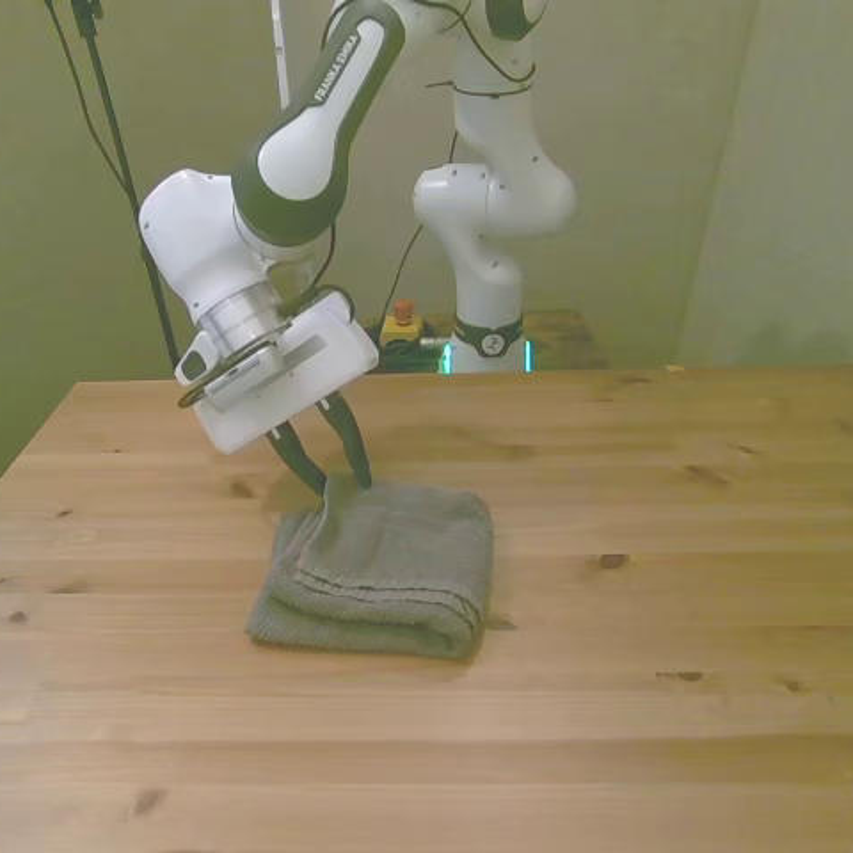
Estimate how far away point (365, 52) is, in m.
0.628
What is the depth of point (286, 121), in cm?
59.1
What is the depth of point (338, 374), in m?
0.661
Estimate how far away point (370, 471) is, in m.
0.703
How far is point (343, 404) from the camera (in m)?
0.691
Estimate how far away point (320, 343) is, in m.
0.660
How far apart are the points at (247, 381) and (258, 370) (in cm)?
1.7
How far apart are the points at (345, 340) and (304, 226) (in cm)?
10.9
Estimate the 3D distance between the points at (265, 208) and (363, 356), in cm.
15.6
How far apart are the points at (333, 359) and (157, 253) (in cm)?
19.2
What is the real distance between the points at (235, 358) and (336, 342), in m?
0.103
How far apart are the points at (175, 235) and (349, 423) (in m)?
0.238
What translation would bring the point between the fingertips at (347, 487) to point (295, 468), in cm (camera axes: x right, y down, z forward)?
-5.3, -2.0, -0.2
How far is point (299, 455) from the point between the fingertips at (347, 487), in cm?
5.9
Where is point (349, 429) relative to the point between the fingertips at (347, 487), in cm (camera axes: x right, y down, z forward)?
0.3, -6.0, -3.0
